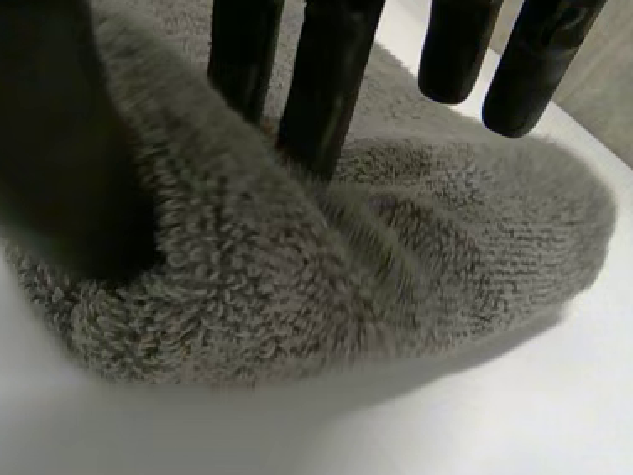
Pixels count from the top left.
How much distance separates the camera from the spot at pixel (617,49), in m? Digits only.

0.635

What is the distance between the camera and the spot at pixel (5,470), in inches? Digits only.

5.7

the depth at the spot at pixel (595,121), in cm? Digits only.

64.8

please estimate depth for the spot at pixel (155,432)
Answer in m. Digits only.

0.173

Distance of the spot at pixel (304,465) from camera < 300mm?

yes

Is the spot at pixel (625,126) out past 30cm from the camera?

yes

